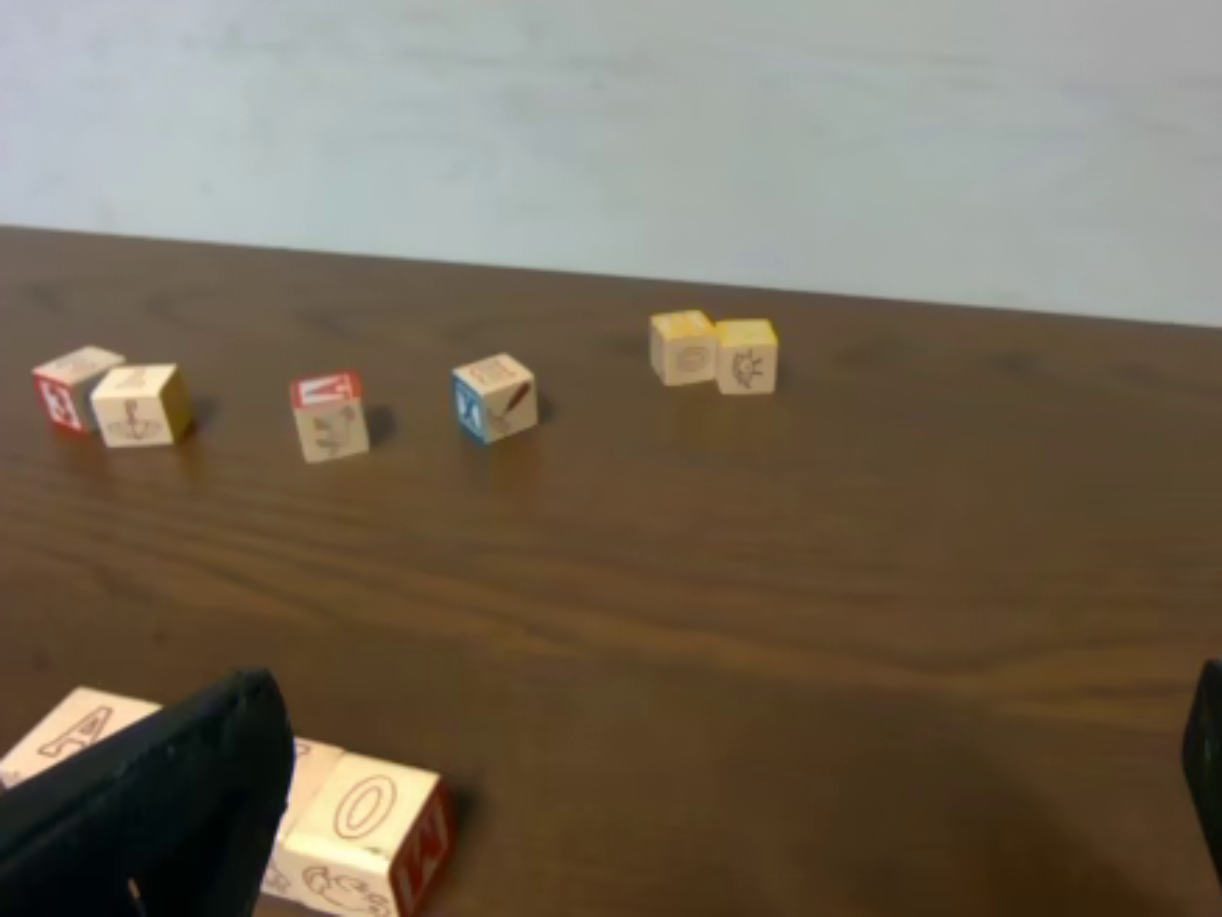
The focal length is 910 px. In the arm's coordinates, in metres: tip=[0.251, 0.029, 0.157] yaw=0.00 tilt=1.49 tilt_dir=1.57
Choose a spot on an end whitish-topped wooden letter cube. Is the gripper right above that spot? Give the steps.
End whitish-topped wooden letter cube: pixel (141, 401)
Where the gripper would land: below the image
Gap right in the image ≈ -0.268 m
Gap up in the image ≈ 0.300 m
Image right, in the arm's axes = (cos(yaw), sin(yaw)) = (cos(0.00), sin(0.00)) = (1.000, 0.000)
Image up, in the arm's axes = (-sin(yaw), cos(yaw)) = (0.000, 1.000)
Move = gap right × image right + gap up × image up = -0.268 × (1.000, 0.000) + 0.300 × (0.000, 1.000) = (-0.268, 0.300) m
Goal = tip + move = (0.251, 0.029) + (-0.268, 0.300) = (-0.017, 0.329) m
Length of the move = √((-0.268)² + 0.300²) = 0.402 m
Lined up (within 0.02 m)? 0.402 ≥ 0.02, so no
